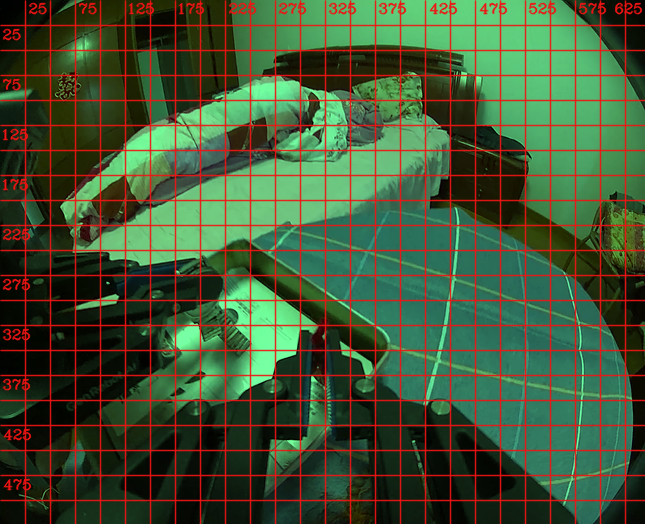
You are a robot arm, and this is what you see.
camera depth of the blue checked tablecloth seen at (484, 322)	18 centimetres
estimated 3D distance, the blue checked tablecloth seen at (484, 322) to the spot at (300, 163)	82 centimetres
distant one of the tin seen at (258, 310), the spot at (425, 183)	The spot at (425, 183)
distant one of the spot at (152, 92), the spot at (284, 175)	The spot at (152, 92)
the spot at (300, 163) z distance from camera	83 centimetres
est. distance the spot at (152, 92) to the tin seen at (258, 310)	374 centimetres
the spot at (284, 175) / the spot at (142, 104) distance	207 centimetres
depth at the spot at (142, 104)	145 centimetres
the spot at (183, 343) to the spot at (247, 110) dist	83 centimetres
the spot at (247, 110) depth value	70 centimetres
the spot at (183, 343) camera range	18 centimetres
